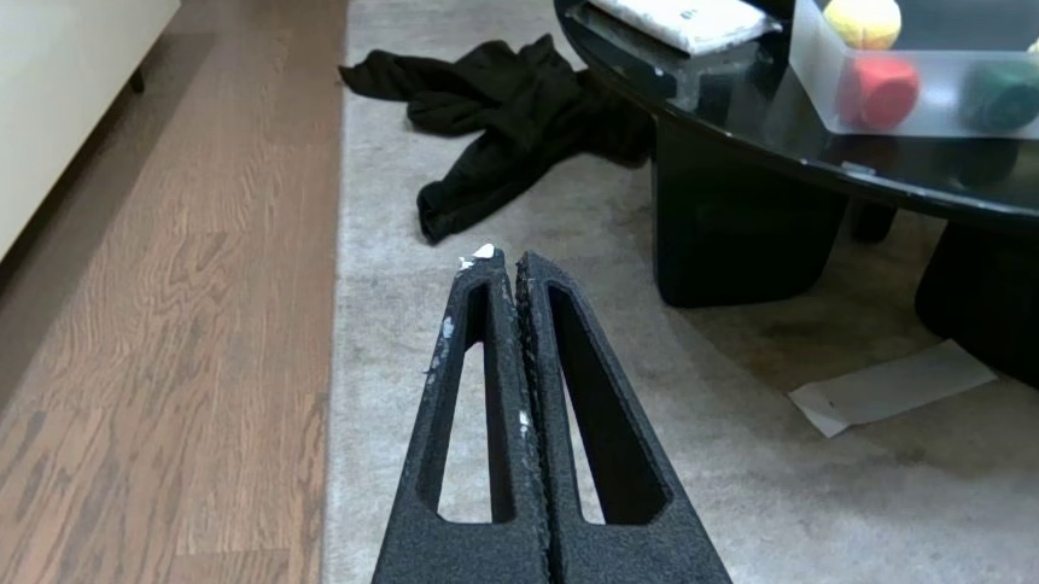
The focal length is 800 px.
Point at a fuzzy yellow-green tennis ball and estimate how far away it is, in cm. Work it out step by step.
Location: (859, 11)
Opposite edges: (824, 17), (900, 17)
Apparent size = 900 - 824 = 76 px
True size: about 5.9 cm
Depth = focal length * true size / apparent size = 800 * 5.9 / 76 = 62.1 cm
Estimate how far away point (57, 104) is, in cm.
126.2
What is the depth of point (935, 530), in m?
0.844
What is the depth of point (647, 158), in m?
1.437
